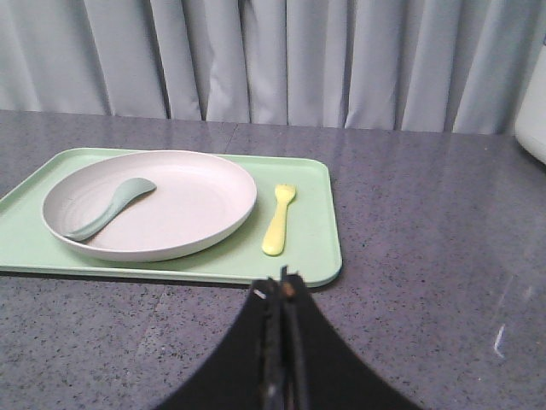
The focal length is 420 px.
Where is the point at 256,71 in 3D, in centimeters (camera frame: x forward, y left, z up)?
(73.6, 2.4, 21.6)

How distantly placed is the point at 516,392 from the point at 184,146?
0.528 m

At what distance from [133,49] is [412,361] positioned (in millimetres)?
646

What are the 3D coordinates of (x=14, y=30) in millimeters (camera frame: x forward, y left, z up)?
(722, 436, 281)

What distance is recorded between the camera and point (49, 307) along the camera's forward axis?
35.3 centimetres

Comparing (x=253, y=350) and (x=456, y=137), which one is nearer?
(x=253, y=350)

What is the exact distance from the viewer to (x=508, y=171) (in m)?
0.616

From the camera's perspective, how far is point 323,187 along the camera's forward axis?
0.543 metres

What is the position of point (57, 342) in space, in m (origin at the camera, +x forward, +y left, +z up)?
(0.322, 0.161, -0.111)

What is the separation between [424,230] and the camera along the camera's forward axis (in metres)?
0.472

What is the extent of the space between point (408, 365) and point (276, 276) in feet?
0.439

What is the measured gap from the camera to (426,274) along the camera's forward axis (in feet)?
1.325

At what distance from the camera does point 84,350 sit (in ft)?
1.036

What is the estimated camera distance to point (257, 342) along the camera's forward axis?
0.081 meters

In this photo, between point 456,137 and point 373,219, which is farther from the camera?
point 456,137

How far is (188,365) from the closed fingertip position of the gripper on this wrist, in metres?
0.219

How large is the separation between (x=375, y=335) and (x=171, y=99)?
57.9 cm

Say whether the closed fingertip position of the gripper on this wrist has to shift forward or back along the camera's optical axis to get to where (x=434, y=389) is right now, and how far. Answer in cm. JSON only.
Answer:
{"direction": "forward", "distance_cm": 17.8}

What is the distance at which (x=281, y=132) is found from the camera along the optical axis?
73.2cm

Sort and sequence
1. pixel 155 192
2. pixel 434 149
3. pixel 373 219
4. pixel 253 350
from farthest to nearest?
pixel 434 149, pixel 155 192, pixel 373 219, pixel 253 350

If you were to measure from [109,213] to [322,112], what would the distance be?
43.3 cm

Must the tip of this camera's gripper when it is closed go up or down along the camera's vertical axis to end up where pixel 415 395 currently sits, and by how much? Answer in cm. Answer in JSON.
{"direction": "down", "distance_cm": 10.5}

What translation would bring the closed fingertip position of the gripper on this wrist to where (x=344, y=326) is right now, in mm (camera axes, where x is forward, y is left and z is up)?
(226, -57, -75)

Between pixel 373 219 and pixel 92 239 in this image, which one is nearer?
pixel 92 239

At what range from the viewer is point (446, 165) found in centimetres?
62.9

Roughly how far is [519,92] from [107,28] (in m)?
0.697

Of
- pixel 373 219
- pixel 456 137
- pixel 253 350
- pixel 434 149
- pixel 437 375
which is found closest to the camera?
pixel 253 350
